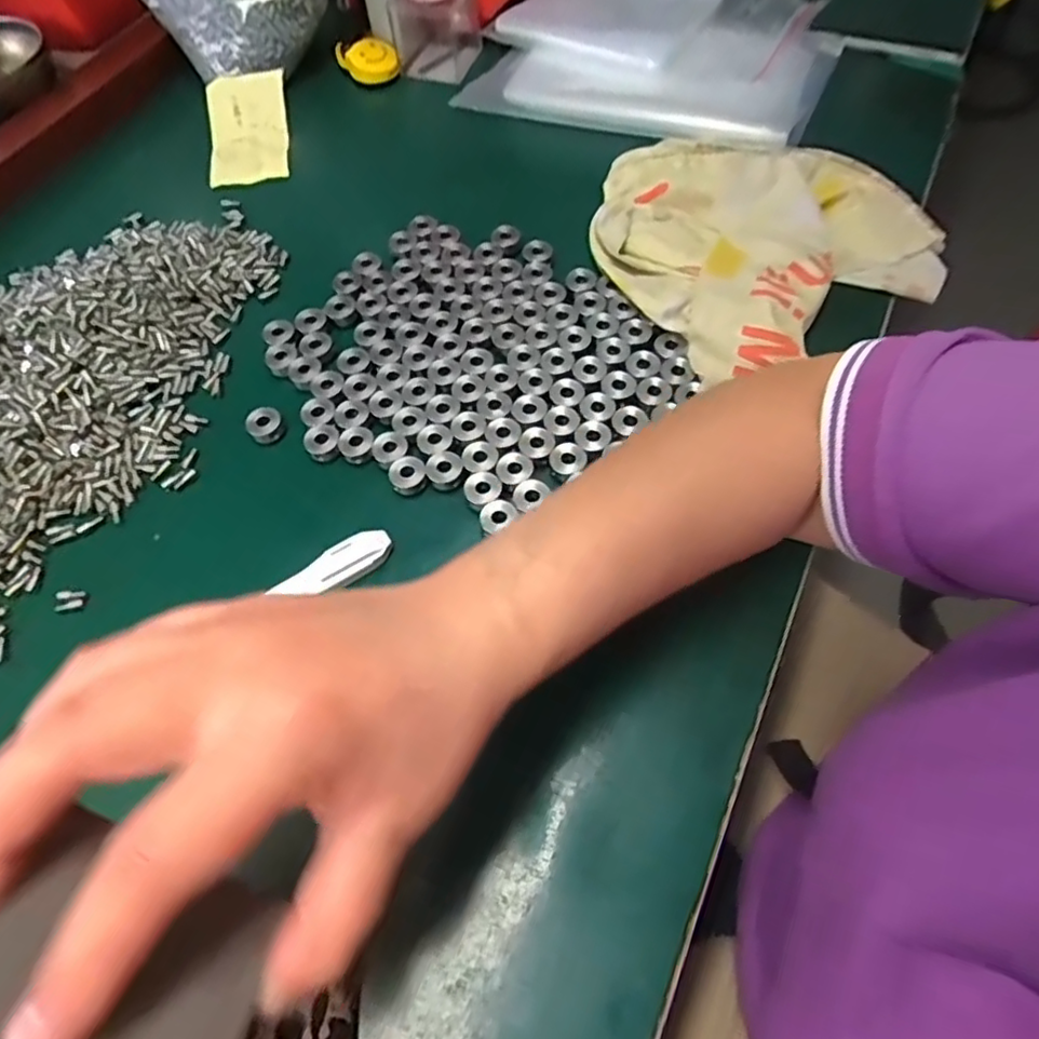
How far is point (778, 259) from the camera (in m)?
0.408
